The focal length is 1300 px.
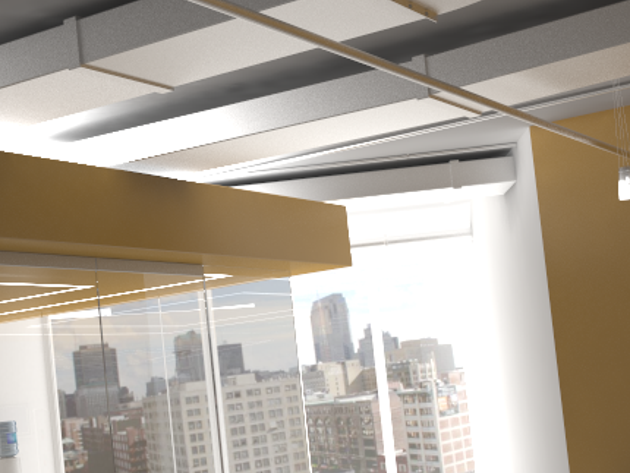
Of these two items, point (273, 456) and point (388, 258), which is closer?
point (273, 456)

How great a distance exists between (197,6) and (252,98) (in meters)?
2.86

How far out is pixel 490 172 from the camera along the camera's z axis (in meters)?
15.4

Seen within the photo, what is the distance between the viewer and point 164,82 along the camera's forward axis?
915 cm

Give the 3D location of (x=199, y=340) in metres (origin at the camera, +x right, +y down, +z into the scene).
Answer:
(-1.15, 1.04, 12.95)

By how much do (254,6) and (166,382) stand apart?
5425 millimetres

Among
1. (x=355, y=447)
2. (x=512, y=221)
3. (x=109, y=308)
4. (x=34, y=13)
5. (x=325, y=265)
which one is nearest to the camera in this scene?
(x=34, y=13)

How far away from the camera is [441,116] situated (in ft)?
35.7

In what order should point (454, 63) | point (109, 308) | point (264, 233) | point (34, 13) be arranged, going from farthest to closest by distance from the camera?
point (264, 233) → point (109, 308) → point (454, 63) → point (34, 13)

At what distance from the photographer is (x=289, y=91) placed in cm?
1067

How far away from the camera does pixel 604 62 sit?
9.78 metres

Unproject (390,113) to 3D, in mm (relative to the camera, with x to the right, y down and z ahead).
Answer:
(597, -978, 10555)

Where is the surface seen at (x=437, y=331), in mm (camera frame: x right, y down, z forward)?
(2057, 1616, 22064)

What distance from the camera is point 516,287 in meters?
16.1

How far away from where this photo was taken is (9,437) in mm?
10371

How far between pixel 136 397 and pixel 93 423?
70 centimetres

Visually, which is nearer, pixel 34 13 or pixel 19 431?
pixel 34 13

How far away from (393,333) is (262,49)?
45.5 ft

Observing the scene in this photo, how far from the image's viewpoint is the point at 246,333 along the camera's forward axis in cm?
1371

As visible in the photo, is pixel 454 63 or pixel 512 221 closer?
pixel 454 63

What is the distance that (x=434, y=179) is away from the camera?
15.4 meters

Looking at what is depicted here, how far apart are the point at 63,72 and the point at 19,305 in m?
2.84

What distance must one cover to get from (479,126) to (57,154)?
463cm
